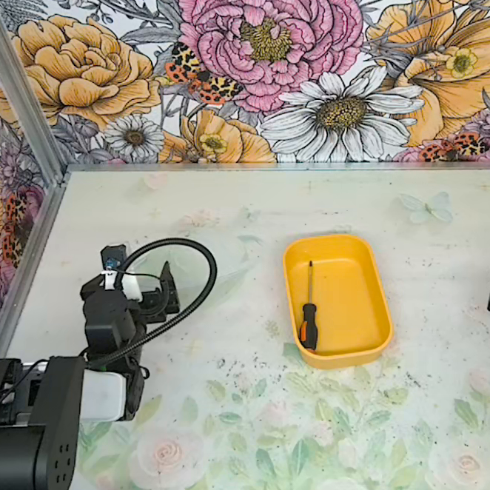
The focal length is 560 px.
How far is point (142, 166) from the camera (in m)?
1.285
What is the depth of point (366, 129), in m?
1.210
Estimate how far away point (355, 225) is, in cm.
113.7
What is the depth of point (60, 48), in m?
1.057
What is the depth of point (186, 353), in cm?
96.4
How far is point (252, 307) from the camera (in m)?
1.014
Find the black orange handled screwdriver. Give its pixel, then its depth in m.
(309, 337), 0.948 m
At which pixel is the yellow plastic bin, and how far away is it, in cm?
(340, 275), 105.6 cm
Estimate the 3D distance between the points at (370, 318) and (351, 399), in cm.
15.3
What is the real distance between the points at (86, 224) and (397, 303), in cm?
63.6
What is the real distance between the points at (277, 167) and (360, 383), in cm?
55.1
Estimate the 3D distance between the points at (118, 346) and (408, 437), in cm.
45.9
